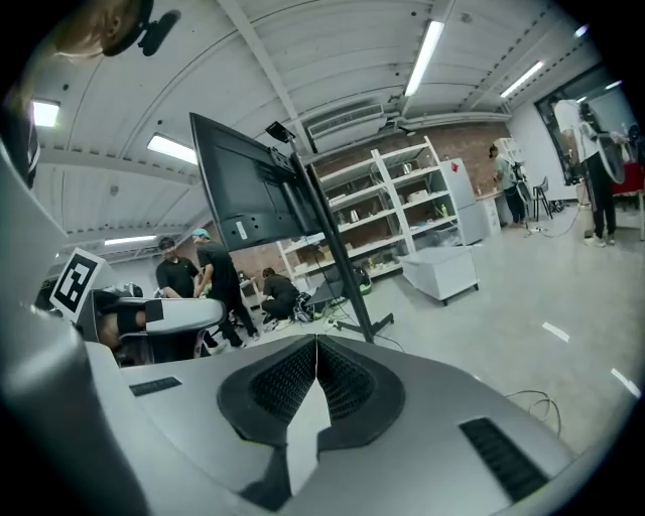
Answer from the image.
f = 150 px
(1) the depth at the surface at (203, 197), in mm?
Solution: 2678 millimeters
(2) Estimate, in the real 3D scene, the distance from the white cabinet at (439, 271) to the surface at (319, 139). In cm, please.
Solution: 259.3 centimeters
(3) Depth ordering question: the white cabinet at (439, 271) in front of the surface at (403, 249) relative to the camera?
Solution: yes
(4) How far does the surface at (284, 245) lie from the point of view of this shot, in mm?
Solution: 2974 millimeters
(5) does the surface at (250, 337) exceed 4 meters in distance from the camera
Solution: no
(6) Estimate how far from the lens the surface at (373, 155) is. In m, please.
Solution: 2.035 meters
